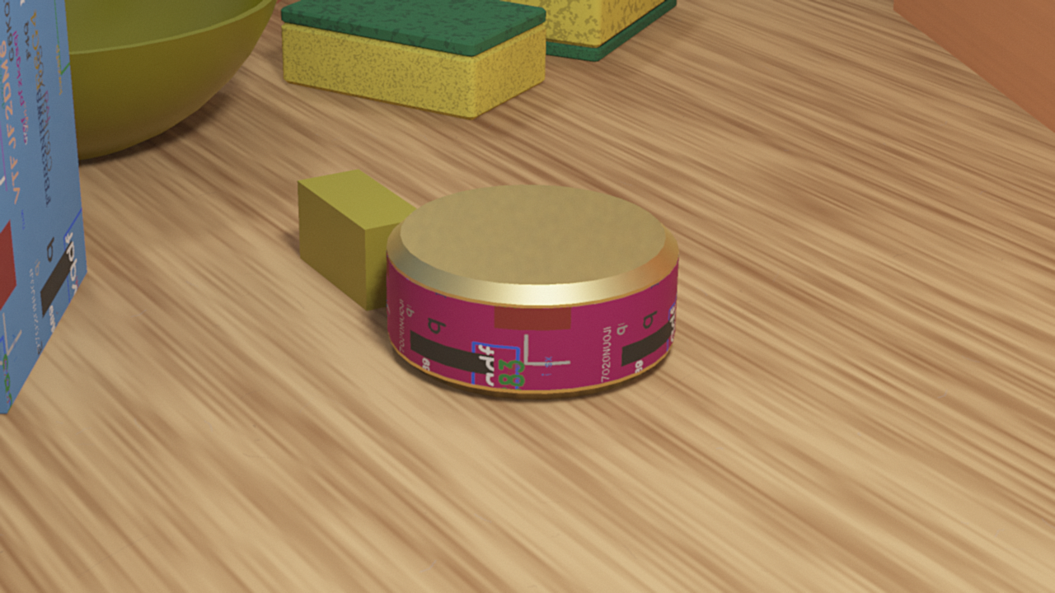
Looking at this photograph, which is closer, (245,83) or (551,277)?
(551,277)

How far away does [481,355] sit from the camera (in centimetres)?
53.4

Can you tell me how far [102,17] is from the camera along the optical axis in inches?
31.43

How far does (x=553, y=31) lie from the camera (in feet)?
2.730

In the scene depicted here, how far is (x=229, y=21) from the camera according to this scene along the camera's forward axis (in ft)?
2.236

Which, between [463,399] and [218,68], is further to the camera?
[218,68]

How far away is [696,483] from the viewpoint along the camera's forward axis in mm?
499

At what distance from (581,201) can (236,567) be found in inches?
7.00

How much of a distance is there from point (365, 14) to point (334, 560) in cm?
36.1

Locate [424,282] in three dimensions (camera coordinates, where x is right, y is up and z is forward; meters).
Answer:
(-0.028, 0.004, 0.536)

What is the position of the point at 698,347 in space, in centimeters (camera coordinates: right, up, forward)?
(5.1, -1.5, 57.3)

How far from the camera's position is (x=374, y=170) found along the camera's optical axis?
0.706 metres

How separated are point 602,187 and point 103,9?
241mm

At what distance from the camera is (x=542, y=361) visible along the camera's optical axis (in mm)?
532

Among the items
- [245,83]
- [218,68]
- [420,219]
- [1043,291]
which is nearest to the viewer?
[420,219]

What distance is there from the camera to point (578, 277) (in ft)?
1.746

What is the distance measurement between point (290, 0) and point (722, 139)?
0.868 ft
